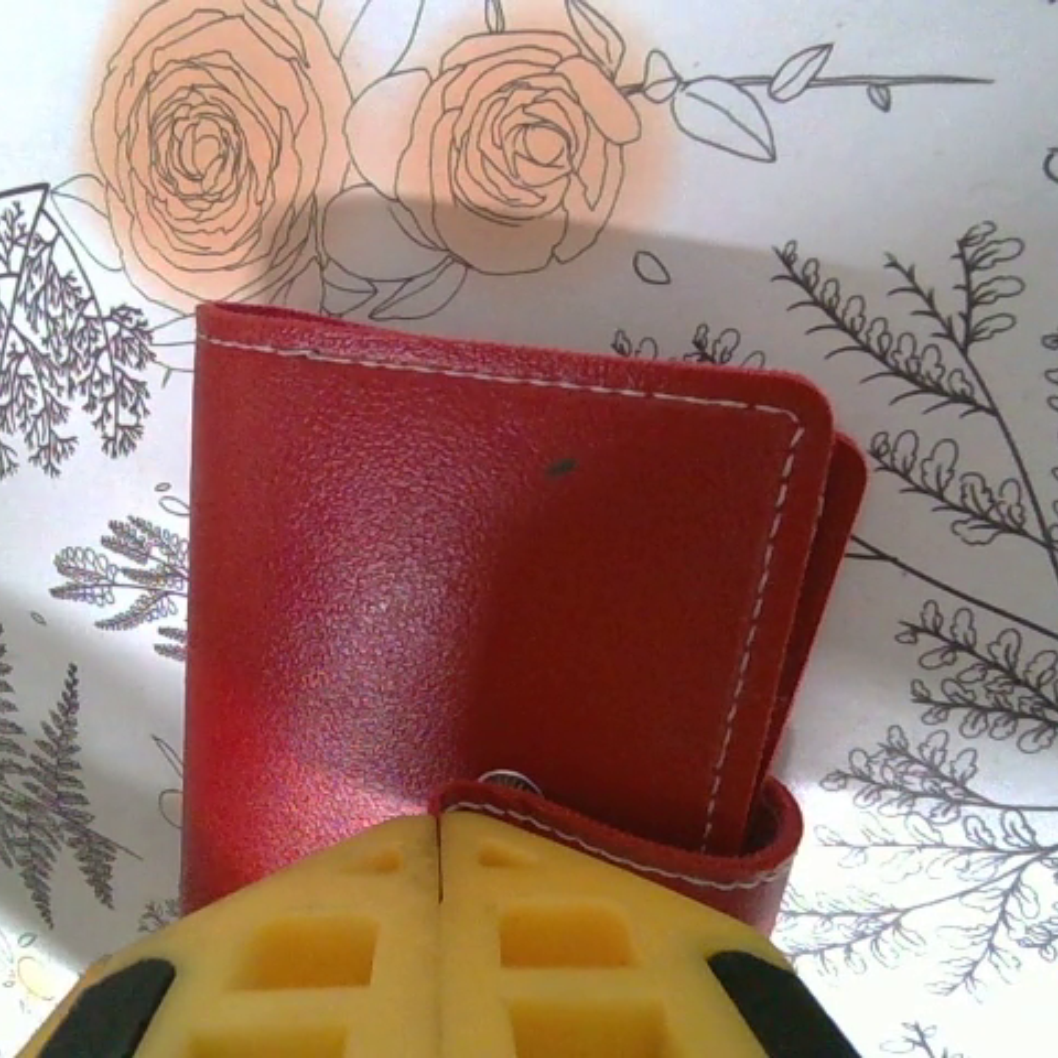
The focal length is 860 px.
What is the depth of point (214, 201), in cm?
11.3
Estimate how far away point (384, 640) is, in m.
0.097
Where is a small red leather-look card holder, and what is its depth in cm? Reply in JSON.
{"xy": [481, 556], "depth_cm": 9.0}
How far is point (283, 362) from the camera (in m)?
0.093
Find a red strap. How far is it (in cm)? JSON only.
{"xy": [741, 887], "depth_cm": 8.4}
